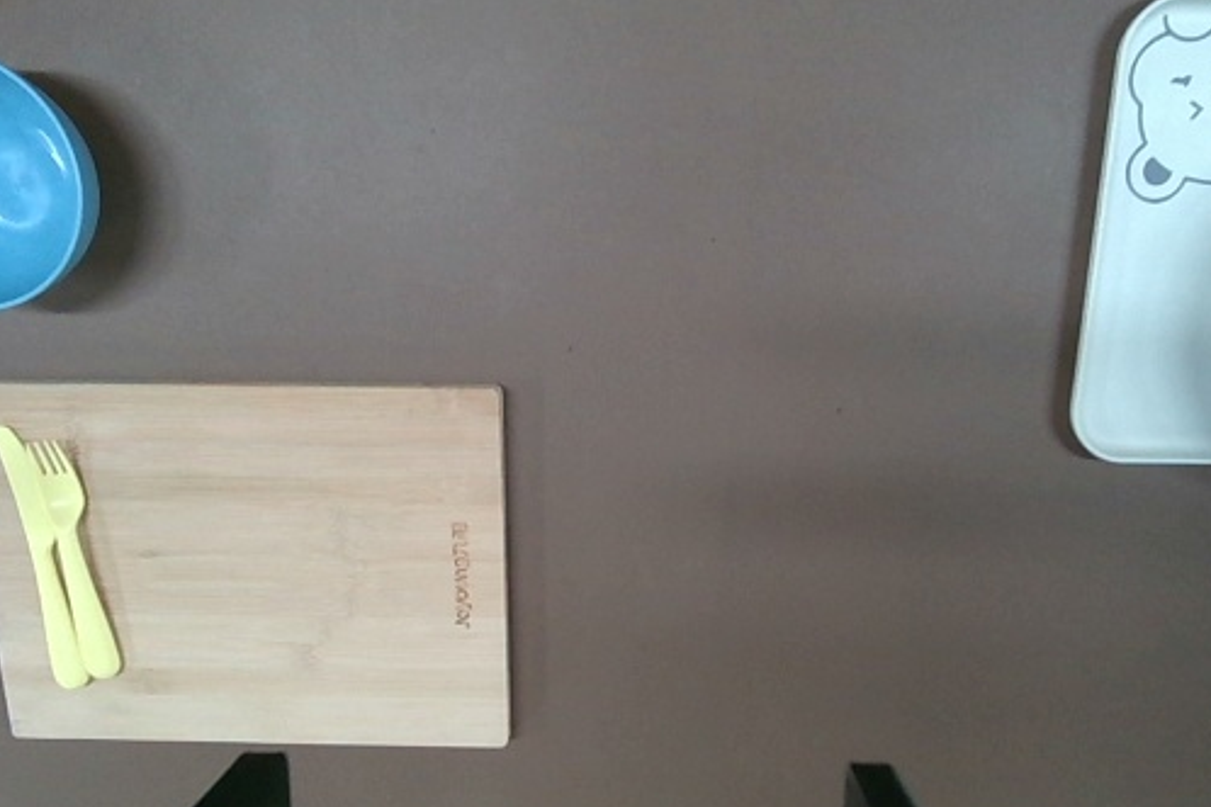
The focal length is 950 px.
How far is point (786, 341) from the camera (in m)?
0.57
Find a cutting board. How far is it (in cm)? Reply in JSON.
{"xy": [297, 543], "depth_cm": 58.4}
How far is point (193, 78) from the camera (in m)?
0.53
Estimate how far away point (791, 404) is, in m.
0.58
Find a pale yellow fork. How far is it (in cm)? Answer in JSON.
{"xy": [62, 482], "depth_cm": 57.1}
